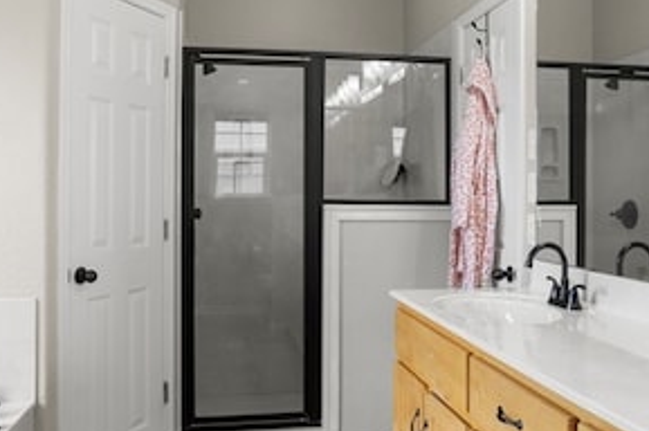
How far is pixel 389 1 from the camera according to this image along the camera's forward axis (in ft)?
13.7

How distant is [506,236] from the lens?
2.51 meters

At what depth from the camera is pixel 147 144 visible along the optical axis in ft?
9.16

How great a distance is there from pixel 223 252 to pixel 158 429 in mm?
874

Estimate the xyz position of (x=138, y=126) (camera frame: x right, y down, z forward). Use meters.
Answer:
(-0.80, -0.39, 2.74)

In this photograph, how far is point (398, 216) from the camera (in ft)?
10.4

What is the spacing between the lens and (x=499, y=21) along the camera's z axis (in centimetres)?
254

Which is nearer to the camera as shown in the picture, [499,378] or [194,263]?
[499,378]

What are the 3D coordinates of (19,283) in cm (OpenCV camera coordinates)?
(-111, 25, 231)

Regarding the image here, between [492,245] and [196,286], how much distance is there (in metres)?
1.45

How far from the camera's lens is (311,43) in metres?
4.11

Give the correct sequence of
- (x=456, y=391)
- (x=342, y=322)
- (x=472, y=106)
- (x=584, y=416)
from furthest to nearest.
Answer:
(x=342, y=322)
(x=472, y=106)
(x=456, y=391)
(x=584, y=416)

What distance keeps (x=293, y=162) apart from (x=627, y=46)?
175cm

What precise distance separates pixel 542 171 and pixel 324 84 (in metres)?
1.31

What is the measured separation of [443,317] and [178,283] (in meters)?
1.63

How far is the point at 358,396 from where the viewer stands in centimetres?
317

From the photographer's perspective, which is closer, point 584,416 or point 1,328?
point 584,416

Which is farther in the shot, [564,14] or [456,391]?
[564,14]

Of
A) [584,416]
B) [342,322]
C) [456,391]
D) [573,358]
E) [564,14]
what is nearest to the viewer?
[584,416]

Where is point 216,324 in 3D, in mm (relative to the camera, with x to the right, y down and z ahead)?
(-538, 542, 3187)

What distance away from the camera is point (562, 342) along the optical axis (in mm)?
1500

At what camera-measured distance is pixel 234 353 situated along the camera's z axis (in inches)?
127

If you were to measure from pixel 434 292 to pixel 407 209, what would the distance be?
2.96 ft
